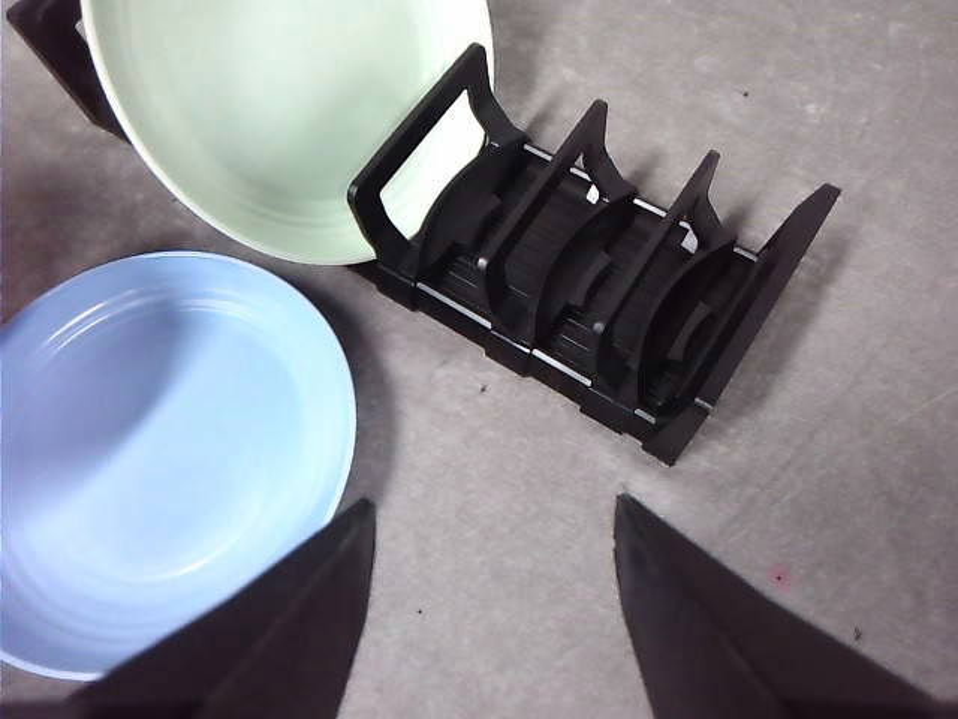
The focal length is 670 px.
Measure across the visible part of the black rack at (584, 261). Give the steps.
Real span ≈ 17.7 cm
Edge pixels: (405, 118), (757, 329)
Span in the image = √((757 − 405)² + (329 − 118)²) = 410 px
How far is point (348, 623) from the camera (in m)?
0.105
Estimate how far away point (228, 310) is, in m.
0.351
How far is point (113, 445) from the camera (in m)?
0.331
